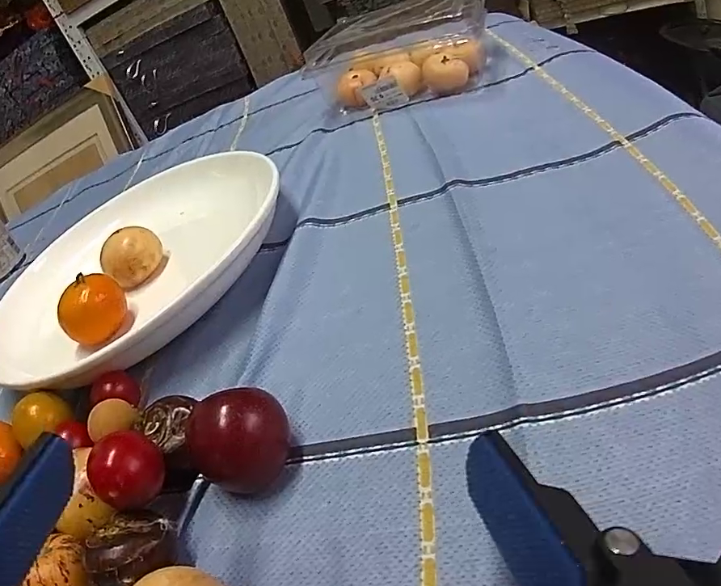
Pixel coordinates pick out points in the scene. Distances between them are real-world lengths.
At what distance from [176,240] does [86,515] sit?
0.806 feet

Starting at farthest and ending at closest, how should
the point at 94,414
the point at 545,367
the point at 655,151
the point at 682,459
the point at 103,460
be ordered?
the point at 655,151, the point at 94,414, the point at 545,367, the point at 103,460, the point at 682,459

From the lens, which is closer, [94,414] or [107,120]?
[94,414]

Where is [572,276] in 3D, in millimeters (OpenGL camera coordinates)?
(98, 8, -214)

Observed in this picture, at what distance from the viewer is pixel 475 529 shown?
0.483 ft

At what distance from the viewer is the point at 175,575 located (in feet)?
0.448

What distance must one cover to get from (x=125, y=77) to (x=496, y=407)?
1497mm

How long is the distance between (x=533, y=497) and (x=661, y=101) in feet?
1.061

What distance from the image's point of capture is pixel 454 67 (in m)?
0.406

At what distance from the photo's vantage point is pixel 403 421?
0.626ft

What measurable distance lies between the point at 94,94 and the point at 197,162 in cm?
113.3

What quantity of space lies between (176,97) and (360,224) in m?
1.287

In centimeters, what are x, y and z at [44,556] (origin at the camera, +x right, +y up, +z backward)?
(-11.8, -10.5, -14.5)

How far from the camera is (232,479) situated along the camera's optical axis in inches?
6.75

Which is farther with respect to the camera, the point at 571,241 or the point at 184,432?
the point at 571,241

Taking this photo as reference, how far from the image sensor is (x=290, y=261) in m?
0.290

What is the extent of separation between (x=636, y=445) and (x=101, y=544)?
0.630 feet

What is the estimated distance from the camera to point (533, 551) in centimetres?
8.1

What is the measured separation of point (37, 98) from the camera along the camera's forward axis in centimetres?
130.6

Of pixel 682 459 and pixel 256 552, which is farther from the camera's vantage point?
pixel 256 552

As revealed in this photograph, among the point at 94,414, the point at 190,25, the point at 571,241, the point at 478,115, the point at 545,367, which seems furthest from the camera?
the point at 190,25

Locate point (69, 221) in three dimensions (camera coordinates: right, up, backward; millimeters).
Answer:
(-363, 93, -545)

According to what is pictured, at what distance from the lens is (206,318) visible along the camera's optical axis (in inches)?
11.18
